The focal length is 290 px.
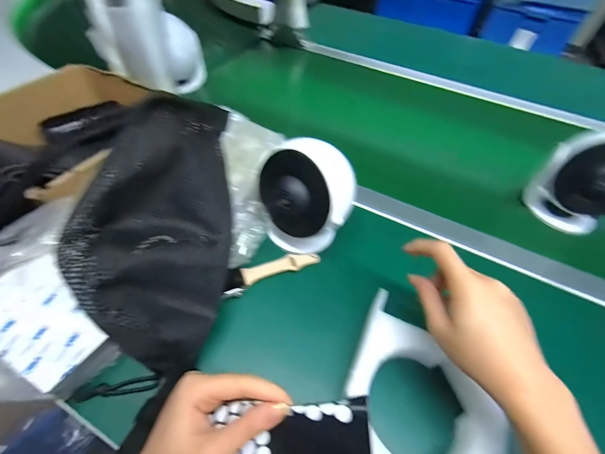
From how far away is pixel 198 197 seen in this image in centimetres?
29.6

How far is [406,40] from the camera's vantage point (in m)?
1.051

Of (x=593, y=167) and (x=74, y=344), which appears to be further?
(x=593, y=167)

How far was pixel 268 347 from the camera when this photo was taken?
0.984 feet

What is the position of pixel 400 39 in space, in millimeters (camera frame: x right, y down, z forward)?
(354, -680, 1063)

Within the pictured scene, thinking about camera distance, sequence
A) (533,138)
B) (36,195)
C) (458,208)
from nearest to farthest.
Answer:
(36,195) → (533,138) → (458,208)

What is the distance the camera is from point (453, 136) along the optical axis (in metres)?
0.518

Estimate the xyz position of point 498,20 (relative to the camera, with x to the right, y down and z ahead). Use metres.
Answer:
(1.023, -1.082, 1.538)

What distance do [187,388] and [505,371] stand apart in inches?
8.09

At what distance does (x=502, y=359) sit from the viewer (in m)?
0.189

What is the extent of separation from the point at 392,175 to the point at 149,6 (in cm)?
46.6

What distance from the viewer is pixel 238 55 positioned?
0.842 metres

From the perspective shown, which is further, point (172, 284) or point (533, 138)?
point (533, 138)

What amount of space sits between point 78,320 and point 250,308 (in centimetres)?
15.0

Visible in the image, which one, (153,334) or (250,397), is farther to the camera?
(153,334)

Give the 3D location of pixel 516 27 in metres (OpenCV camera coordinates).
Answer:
(1.097, -1.024, 1.504)

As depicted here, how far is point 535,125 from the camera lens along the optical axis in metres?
0.432

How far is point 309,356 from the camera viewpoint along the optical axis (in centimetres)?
29.9

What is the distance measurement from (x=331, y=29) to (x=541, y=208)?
3.314 feet

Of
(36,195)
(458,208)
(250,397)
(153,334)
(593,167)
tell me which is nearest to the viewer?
(250,397)

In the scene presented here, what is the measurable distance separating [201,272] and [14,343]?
0.153 meters

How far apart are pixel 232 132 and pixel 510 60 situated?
994 millimetres

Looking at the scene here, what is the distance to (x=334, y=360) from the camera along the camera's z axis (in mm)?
294
